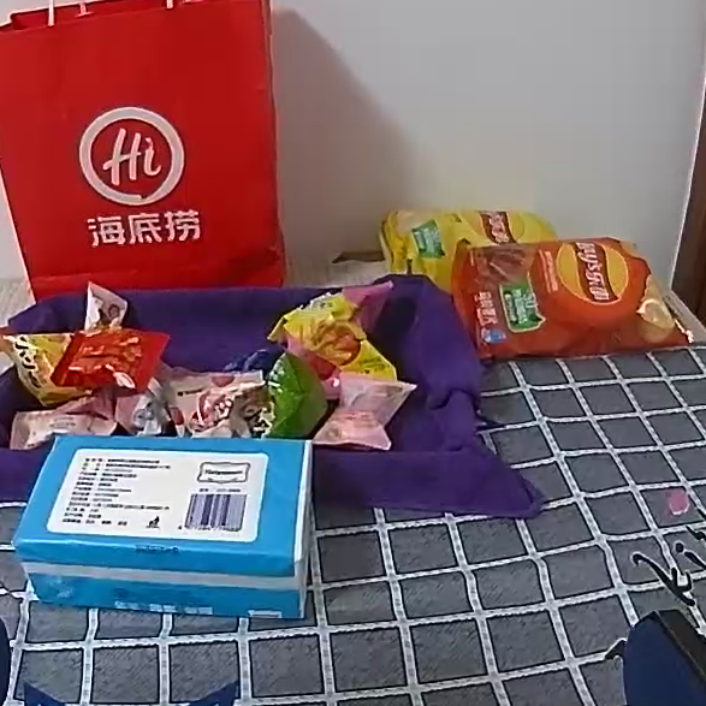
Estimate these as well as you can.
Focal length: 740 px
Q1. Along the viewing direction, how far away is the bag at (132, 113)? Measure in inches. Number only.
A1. 20.7

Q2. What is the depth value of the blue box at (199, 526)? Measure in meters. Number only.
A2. 0.374

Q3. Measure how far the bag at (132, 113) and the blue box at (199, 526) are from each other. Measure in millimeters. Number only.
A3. 333

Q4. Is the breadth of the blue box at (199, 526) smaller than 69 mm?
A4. no

